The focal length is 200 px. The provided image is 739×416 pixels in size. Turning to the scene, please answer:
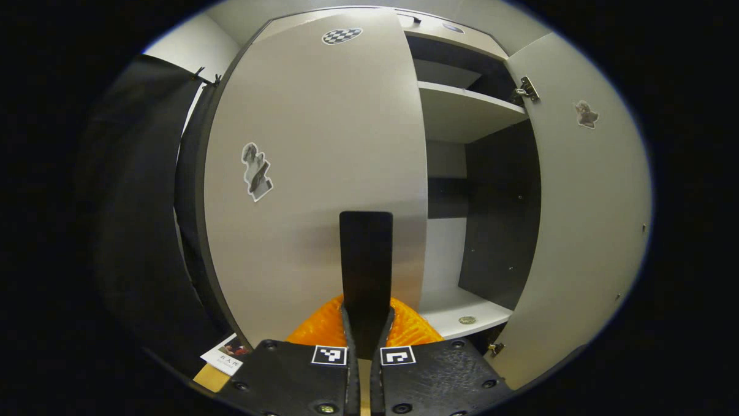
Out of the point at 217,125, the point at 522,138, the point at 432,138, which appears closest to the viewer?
the point at 217,125

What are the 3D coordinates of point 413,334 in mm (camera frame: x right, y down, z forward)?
(24, 76, 83)

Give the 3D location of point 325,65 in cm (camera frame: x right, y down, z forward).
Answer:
(-4.8, -18.0, 16.0)

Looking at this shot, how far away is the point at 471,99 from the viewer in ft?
0.714

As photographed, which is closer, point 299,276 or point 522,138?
point 299,276

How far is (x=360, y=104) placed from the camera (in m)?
0.164

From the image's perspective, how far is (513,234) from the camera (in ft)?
0.997

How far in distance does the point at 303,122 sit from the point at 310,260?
0.146m

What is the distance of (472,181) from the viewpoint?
448 mm

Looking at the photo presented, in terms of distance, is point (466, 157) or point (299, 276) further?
point (466, 157)

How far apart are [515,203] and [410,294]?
0.294 meters

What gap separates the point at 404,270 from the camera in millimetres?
170

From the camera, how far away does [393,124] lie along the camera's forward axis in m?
0.166

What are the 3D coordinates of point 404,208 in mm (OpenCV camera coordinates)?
(31, 1, 169)

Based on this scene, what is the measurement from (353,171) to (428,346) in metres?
0.151

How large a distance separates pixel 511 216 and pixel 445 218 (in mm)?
182

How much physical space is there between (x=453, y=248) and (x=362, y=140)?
43.3 centimetres

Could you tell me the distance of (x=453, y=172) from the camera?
0.472 metres

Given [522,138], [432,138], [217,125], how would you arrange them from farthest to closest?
[432,138]
[522,138]
[217,125]

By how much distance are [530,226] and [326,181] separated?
1.109 feet

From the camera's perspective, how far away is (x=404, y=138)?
0.549 ft

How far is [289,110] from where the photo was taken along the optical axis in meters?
0.159

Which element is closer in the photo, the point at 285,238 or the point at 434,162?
the point at 285,238
